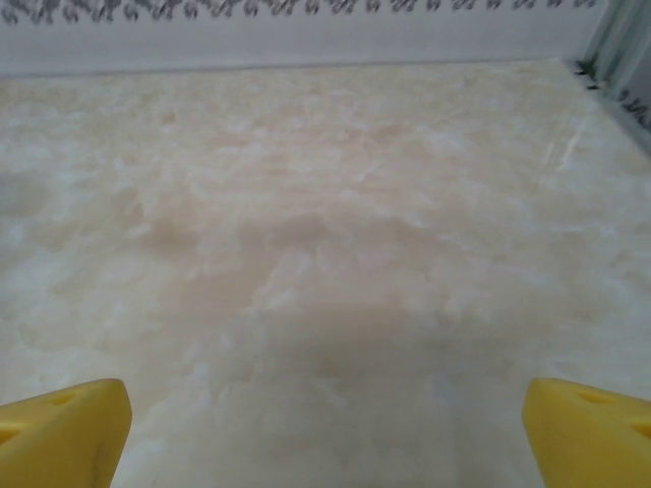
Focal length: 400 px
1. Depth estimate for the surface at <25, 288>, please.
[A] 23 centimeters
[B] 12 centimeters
A
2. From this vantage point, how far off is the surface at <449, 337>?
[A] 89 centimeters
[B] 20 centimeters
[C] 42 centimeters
B
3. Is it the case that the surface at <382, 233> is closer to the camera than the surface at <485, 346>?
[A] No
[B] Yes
A
